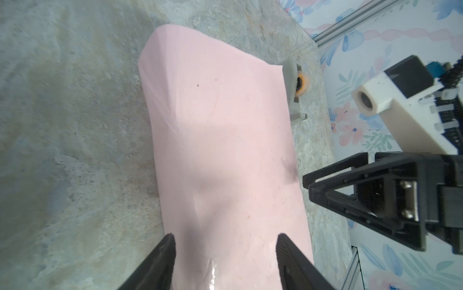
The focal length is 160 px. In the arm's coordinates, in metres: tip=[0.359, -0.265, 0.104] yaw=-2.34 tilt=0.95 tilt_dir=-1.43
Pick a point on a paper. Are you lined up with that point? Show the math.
Paper: pixel (226, 140)
Going straight down, the gripper lands at: (198, 232)
Error right in the picture ≈ 0.021 m
Error up in the picture ≈ 0.066 m
Picture right, in the arm's axes = (cos(yaw), sin(yaw)) = (cos(-2.34), sin(-2.34)) = (-0.696, -0.718)
Picture up, in the arm's axes = (-sin(yaw), cos(yaw)) = (0.718, -0.696)
Move = error right × picture right + error up × picture up = 0.021 × (-0.696, -0.718) + 0.066 × (0.718, -0.696) = (0.033, -0.061) m
New position = tip + move = (0.359, -0.265) + (0.033, -0.061) = (0.392, -0.326) m
Distance to move = √(0.033² + (-0.061)²) = 0.069 m
Lined up (within 0.02 m)? 0.069 ≥ 0.02, so no
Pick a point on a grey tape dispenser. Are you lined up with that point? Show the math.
Grey tape dispenser: pixel (292, 90)
Going straight down, the gripper lands at: (198, 232)
Error right in the picture ≈ 0.207 m
Error up in the picture ≈ 0.199 m
Picture right, in the arm's axes = (cos(yaw), sin(yaw)) = (cos(-2.34), sin(-2.34)) = (-0.696, -0.718)
Picture up, in the arm's axes = (-sin(yaw), cos(yaw)) = (0.718, -0.696)
Move = error right × picture right + error up × picture up = 0.207 × (-0.696, -0.718) + 0.199 × (0.718, -0.696) = (-0.001, -0.287) m
New position = tip + move = (0.359, -0.265) + (-0.001, -0.287) = (0.358, -0.552) m
Distance to move = √((-0.001)² + (-0.287)²) = 0.287 m
Lined up (within 0.02 m)? 0.287 ≥ 0.02, so no
